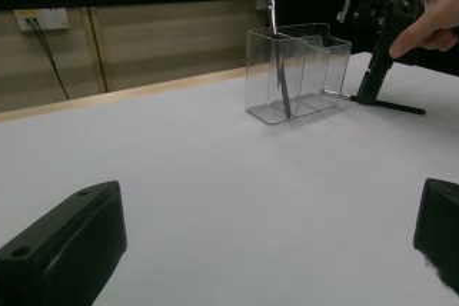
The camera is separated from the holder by fourteen inches.
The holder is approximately five inches in width.
